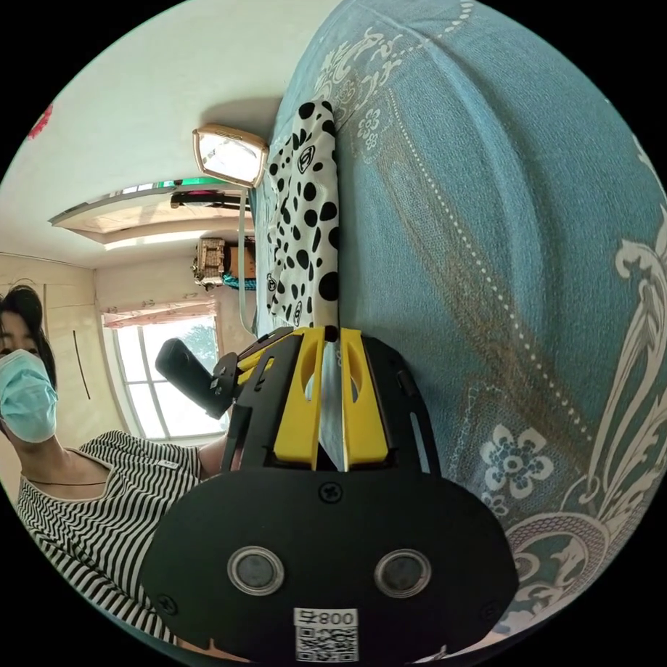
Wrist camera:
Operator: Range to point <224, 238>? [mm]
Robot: That's 2590 mm.
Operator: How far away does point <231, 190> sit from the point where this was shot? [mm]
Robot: Close to 1224 mm.
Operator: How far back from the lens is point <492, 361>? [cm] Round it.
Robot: Estimated at 9 cm.
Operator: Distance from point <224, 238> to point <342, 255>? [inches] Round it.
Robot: approx 124 in
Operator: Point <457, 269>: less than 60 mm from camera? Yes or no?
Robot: no
